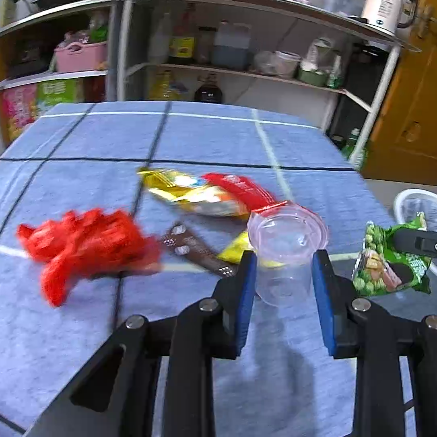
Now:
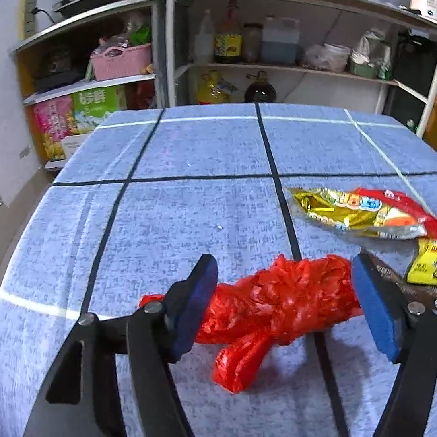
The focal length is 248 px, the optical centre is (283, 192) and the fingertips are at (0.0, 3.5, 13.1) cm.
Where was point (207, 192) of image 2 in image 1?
[94, 169]
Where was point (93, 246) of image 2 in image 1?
[11, 202]
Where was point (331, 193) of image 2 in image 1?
[179, 175]
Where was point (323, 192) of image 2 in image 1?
[167, 173]
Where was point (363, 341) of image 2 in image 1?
[155, 297]
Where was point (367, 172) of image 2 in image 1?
[238, 162]
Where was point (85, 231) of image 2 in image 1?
[10, 192]
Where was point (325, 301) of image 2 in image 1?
[102, 243]
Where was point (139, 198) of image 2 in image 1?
[50, 171]
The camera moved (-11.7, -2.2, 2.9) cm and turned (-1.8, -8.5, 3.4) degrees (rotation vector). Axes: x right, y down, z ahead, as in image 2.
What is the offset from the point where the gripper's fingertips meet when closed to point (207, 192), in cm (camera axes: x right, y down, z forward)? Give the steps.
Match in image 1: (94, 169)
Lens distortion: too large to triangulate
Estimated depth ≈ 23.2 cm
Right of the camera ≈ -7.4 cm
Down from the camera ≈ 0.0 cm
From the fingertips = (right, down, depth) − fingertips = (-7.4, 0.0, 23.2) − (0.0, 3.5, 13.1) = (-7.4, -3.5, 10.1) cm
Would the fingertips close on that exact spot? no
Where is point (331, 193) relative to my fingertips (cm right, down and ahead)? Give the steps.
Match in image 1: (179, 175)
Lens distortion: too large to triangulate
Estimated depth ≈ 21.1 cm
Right of the camera = (x − centre x) × depth ÷ focal length = (331 − 283) × 21.1 ÷ 248 = 4.1 cm
Down from the camera = (y − centre y) × depth ÷ focal length = (193 − 192) × 21.1 ÷ 248 = 0.1 cm
From the fingertips = (right, down, depth) − fingertips = (4.1, 0.1, 21.1) − (0.0, 3.5, 13.1) = (4.1, -3.4, 8.0) cm
Would the fingertips close on that exact spot? no
